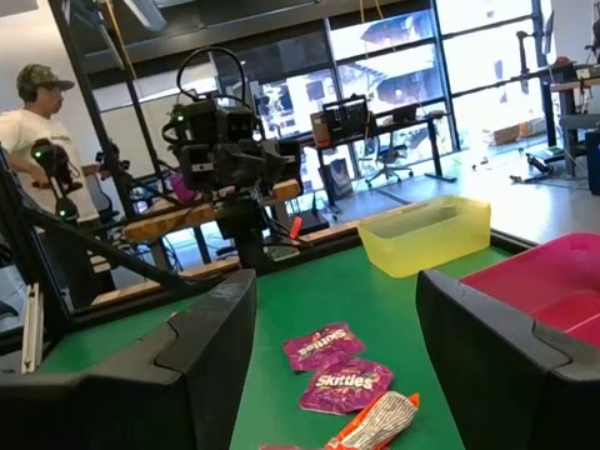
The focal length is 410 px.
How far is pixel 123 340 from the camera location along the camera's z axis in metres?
0.65

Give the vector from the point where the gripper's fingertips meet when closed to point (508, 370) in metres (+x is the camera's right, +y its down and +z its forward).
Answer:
(0.022, 0.006, -0.041)

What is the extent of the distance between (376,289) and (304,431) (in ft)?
0.88

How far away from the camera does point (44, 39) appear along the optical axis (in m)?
3.06

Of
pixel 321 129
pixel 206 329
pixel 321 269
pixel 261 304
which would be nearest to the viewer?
pixel 206 329

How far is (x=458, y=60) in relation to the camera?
4016mm

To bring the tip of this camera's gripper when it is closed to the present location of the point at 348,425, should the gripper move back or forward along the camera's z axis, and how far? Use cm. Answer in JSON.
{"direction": "forward", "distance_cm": 21.6}

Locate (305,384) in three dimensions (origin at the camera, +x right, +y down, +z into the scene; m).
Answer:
(0.006, 0.159, 0.406)

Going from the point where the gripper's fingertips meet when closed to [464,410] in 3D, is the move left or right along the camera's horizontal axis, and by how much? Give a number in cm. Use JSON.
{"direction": "right", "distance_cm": 2.1}

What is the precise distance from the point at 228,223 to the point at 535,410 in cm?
69.4

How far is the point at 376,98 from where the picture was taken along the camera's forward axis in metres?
4.12

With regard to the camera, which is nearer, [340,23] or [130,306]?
[130,306]

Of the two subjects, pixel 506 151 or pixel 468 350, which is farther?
pixel 506 151

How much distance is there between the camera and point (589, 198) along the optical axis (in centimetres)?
280.6

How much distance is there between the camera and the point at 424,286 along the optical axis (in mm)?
102

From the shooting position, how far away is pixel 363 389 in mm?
366

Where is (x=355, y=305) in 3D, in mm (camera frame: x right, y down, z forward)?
(75, 108, 543)

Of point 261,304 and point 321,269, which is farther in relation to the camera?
point 321,269

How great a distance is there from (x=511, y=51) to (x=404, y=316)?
440.6cm

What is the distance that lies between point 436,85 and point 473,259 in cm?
396.6

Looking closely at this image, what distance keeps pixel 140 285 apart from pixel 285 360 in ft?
1.68

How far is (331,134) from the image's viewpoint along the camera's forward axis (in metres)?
3.48

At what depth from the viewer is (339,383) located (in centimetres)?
37.8

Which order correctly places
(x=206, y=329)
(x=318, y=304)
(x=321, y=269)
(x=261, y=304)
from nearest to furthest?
(x=206, y=329)
(x=318, y=304)
(x=261, y=304)
(x=321, y=269)

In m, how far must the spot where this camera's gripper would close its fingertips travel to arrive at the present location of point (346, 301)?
0.46

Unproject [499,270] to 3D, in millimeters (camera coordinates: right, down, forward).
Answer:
(203, 46, 409)

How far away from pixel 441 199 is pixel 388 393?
456mm
